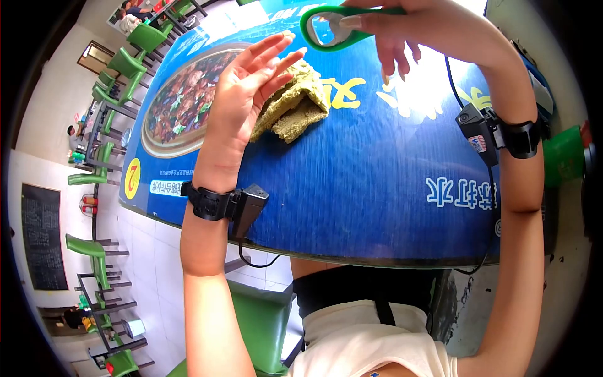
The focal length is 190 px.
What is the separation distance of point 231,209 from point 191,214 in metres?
0.055

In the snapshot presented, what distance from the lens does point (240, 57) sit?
16.5 cm

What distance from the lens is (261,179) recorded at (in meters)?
0.280

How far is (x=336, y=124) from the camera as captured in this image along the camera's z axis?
26.5 cm

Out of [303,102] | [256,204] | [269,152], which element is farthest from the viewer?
[269,152]

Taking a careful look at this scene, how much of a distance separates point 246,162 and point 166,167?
9.09 inches

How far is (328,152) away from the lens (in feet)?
0.858

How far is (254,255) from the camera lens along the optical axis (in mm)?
1167

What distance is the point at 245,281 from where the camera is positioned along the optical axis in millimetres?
1154

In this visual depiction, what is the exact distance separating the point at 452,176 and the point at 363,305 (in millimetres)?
304

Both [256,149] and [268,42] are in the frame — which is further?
[256,149]

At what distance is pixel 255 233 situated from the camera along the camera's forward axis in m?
0.277

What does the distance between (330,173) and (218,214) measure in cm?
15.5

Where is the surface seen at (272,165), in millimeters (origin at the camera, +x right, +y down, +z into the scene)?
(-44, -41, 280)

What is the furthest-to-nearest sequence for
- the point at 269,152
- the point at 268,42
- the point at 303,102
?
the point at 269,152
the point at 303,102
the point at 268,42

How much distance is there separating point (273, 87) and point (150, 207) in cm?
39.8

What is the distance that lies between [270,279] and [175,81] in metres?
1.089

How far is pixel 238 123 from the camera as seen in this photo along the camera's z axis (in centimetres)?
17.8

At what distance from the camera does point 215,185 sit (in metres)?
0.203

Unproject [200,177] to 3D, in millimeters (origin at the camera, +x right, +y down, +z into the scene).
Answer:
(-116, -19, 197)

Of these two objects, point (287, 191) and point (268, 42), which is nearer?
point (268, 42)

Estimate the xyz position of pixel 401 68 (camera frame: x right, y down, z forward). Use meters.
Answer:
(0.080, -0.102, 0.118)
